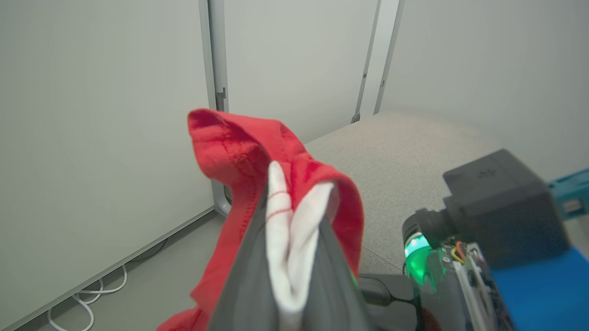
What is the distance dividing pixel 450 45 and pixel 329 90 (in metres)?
0.635

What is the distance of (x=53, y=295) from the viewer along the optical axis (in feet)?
1.641

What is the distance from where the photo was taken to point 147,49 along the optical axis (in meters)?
0.508

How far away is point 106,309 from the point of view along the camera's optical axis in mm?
569

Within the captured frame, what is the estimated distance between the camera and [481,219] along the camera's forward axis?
0.246ft

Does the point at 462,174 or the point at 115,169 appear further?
the point at 115,169

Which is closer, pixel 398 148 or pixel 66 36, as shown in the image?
pixel 66 36

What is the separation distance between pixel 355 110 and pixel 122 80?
134.1 cm

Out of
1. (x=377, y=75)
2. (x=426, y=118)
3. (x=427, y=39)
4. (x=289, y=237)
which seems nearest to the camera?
(x=289, y=237)

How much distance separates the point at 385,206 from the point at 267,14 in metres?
0.694

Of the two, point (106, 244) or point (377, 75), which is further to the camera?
point (377, 75)

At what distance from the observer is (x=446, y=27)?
108.0 centimetres

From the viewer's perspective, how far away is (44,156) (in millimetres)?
420

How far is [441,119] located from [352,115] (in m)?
0.573

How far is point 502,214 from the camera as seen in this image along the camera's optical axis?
7.1cm

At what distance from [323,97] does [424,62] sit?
0.592 meters

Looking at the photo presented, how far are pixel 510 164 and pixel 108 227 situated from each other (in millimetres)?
763

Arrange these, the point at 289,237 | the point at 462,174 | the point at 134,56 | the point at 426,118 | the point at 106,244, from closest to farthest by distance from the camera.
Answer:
the point at 289,237 → the point at 462,174 → the point at 134,56 → the point at 106,244 → the point at 426,118

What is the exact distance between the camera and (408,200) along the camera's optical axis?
47.0 cm

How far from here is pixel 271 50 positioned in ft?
2.623

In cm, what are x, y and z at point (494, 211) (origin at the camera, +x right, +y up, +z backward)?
(6.6, -1.7, -7.2)

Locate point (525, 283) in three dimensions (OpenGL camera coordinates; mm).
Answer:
(79, -43, -72)

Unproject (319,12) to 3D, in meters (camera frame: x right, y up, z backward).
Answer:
(0.101, 0.608, -0.915)
